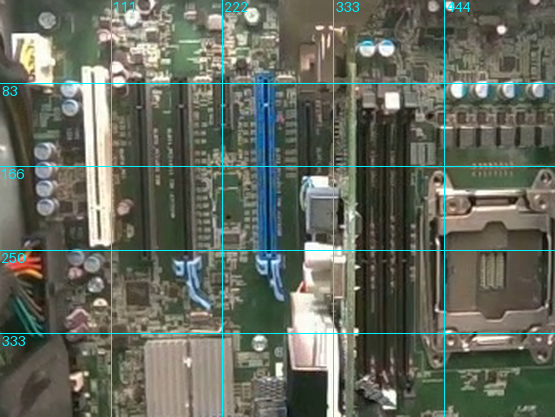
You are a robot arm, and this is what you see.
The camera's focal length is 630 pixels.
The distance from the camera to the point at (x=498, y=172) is 31.6 cm.
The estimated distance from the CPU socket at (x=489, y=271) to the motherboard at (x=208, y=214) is 14.7 cm.
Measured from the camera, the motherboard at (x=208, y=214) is 31.5 cm away.
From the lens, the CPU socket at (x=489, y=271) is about 32.0 cm away.
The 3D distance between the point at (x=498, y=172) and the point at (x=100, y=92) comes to 20.2 cm.
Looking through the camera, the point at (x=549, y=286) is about 32.1 cm away.
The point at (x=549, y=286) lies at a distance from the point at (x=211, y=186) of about 18.2 cm.
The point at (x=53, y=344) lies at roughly 28.4 cm from the camera.
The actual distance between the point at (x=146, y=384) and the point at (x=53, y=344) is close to 5.6 cm.
